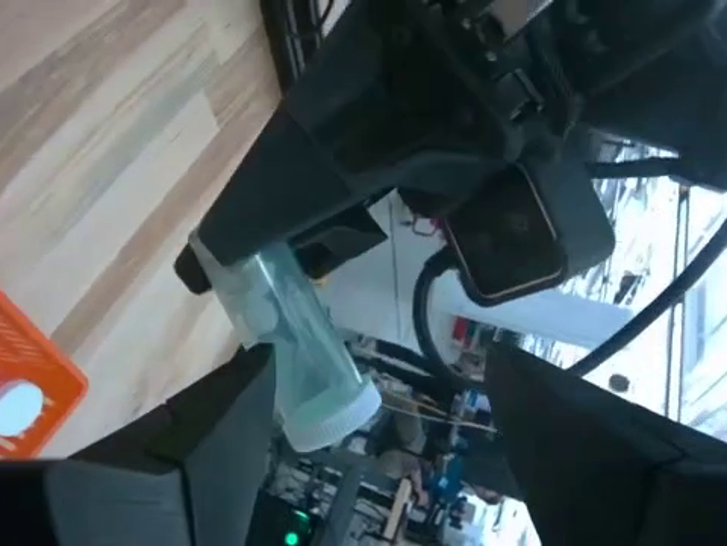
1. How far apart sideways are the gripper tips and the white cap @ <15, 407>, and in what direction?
Left by 7 in
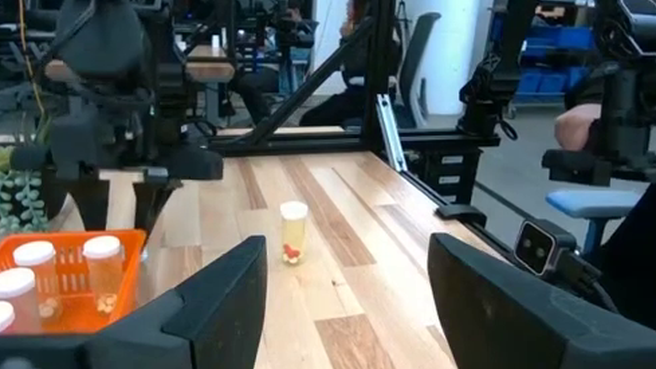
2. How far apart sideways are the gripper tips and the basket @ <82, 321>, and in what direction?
Left by 8 in
